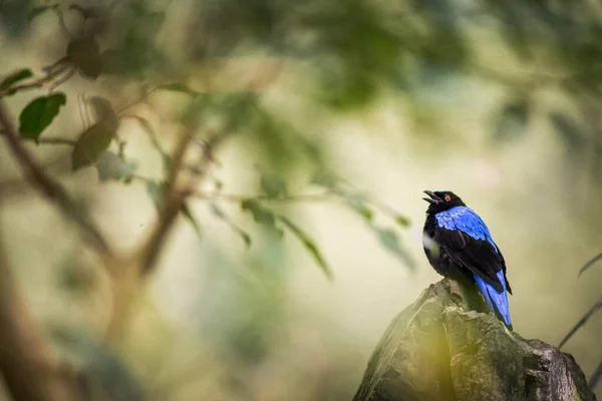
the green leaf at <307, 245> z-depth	45.5 inches
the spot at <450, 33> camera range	48.0 inches
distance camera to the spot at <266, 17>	48.5 inches
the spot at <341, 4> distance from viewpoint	46.6 inches
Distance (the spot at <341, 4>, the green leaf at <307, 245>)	11.0 inches
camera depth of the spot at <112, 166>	45.5 inches
